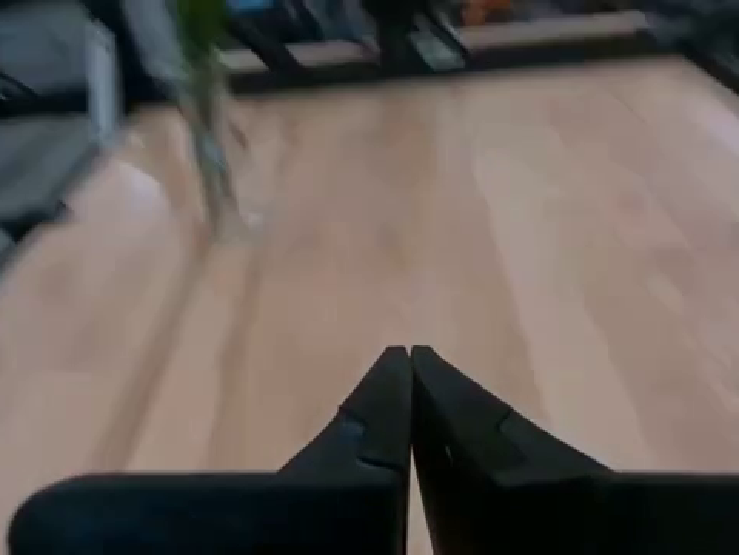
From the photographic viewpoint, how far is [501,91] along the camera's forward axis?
1.992 ft

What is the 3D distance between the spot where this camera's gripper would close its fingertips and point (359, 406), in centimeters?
3.6

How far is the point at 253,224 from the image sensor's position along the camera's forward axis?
17.36 inches

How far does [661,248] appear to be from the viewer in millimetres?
372

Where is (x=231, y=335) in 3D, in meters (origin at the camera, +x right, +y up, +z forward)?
(-0.096, -0.040, 0.344)

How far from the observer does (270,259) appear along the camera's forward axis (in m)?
0.40

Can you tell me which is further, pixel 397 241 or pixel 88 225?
pixel 88 225

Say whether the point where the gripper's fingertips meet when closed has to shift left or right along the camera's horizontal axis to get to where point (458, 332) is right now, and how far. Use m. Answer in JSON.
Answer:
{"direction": "right", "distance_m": 0.049}

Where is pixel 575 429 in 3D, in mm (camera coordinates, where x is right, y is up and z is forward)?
(111, -82, 269)

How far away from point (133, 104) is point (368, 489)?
2.484ft

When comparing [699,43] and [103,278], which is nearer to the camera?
[103,278]

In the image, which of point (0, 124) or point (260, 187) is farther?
point (0, 124)

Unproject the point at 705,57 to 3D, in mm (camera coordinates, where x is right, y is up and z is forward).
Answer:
(408, 266, 605)

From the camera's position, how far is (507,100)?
58.7 cm

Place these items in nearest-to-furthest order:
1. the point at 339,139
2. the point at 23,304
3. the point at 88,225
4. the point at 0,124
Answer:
the point at 23,304 → the point at 88,225 → the point at 339,139 → the point at 0,124

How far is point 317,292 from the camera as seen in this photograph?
368mm

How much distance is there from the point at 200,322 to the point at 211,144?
0.481 ft

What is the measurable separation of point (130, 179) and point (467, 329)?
0.40 meters

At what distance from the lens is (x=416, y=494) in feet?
0.82

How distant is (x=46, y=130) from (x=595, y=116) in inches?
27.18

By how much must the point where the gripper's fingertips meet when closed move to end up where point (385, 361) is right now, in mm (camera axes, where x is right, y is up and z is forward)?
(-6, 3, -13)

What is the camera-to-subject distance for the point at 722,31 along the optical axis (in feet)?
2.04

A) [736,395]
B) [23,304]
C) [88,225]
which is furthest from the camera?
[88,225]

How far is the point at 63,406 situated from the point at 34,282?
0.15 m

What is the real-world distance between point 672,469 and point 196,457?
0.25 m

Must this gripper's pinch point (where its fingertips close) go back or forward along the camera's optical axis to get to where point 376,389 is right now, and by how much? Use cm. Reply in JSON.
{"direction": "back", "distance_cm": 2.8}

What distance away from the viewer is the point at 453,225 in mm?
414
